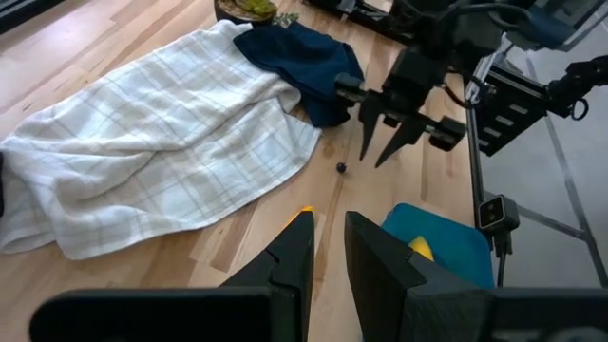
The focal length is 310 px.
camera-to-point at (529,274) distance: 1.603 m
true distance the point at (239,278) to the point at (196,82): 0.436 m
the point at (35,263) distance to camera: 0.283 m
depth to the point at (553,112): 0.754 m
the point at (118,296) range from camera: 0.035 m
